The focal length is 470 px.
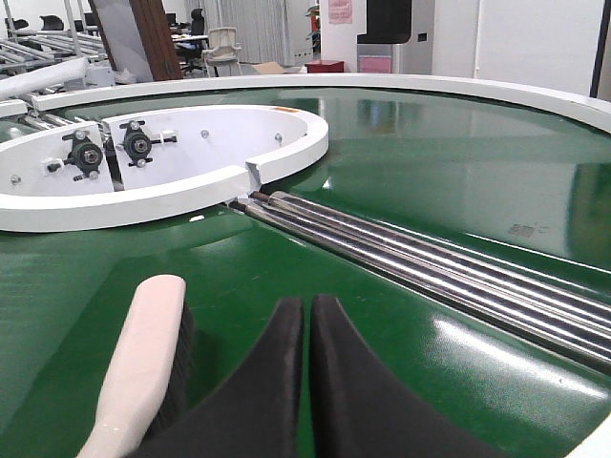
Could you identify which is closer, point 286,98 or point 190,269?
point 190,269

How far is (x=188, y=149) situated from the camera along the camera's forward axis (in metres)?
1.135

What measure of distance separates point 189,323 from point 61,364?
0.117 metres

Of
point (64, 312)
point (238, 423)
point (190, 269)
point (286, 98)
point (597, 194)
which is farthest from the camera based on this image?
point (286, 98)

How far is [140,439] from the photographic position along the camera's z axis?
0.239 m

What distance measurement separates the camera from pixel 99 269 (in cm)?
50.6

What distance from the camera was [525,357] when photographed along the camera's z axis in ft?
1.119

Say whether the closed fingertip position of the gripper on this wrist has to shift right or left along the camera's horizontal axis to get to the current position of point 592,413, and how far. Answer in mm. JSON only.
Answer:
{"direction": "right", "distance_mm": 177}

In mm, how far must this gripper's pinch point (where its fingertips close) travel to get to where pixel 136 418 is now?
166

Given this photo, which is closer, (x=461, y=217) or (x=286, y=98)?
(x=461, y=217)

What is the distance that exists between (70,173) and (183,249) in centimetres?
58.4

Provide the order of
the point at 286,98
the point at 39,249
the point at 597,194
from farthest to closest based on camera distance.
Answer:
the point at 286,98 → the point at 597,194 → the point at 39,249

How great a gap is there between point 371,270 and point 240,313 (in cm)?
14.4

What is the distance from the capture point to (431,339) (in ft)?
1.196

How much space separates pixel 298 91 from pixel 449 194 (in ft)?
3.265

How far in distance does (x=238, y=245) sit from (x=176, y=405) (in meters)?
0.265

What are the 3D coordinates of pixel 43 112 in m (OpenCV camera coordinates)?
(-0.776, -0.306, 1.421)

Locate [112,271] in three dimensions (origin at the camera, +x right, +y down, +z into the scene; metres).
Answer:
(-0.202, 0.060, 0.501)

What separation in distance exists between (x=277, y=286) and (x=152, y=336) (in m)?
0.164

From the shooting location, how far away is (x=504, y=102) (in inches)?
45.98

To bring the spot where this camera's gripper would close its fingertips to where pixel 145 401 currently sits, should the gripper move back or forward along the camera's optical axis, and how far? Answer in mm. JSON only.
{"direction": "forward", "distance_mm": 132}

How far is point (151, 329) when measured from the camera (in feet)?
1.014

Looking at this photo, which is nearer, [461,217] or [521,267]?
[521,267]

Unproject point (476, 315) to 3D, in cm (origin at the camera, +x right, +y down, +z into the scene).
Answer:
(14.4, 8.4, 39.4)

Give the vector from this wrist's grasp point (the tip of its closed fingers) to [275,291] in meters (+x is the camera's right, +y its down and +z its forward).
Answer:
(-0.027, 0.043, 0.323)

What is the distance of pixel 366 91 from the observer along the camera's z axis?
144.5 cm

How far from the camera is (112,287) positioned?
0.471 m
